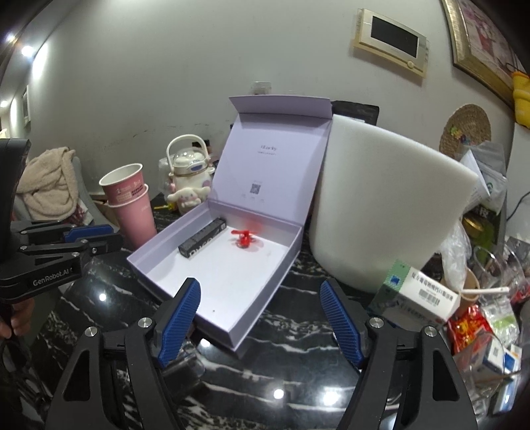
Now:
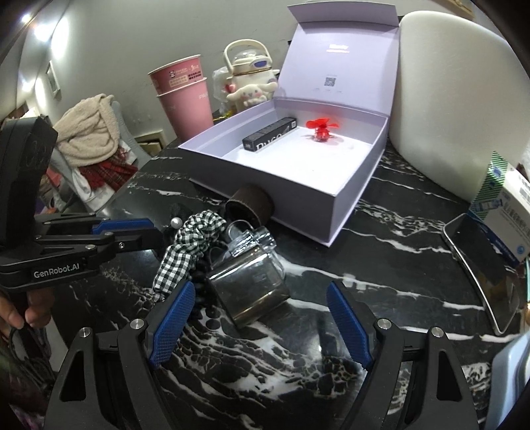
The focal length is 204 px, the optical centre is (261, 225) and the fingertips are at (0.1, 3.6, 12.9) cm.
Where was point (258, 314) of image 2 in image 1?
[189, 393]
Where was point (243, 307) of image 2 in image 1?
[177, 392]
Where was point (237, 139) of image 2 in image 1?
[174, 244]
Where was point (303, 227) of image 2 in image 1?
[216, 337]
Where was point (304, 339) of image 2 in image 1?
[218, 408]
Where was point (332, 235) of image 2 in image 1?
[237, 344]
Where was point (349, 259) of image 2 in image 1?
[249, 359]
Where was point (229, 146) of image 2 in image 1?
[167, 252]
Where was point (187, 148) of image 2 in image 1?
[130, 260]
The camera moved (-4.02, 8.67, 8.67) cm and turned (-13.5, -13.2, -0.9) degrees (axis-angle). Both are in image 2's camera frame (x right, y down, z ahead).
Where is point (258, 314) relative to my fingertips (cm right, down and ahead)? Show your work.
Match in image 1: (189, 393)
Lens distortion: too large to triangulate
Depth ~ 12.4 cm
Right of the camera ~ -0.2 cm
Down from the camera ~ 5.8 cm
Offset = (right, down, depth) - fingertips = (-0.2, 5.8, 12.4) - (0.1, 3.6, 12.9) = (-0.3, 2.2, -0.5) cm
Would the fingertips close on that exact spot? no
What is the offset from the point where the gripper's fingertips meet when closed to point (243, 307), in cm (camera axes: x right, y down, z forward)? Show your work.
Match in image 1: (177, 392)
Lens distortion: too large to triangulate
Depth ~ 12.1 cm
Right of the camera ~ -1.1 cm
Down from the camera ~ 5.2 cm
Offset = (right, down, depth) - fingertips = (-1.1, 5.2, 12.1) - (0.1, 3.6, 12.9) = (-1.2, 1.6, -0.8) cm
Would the fingertips close on that exact spot? maybe
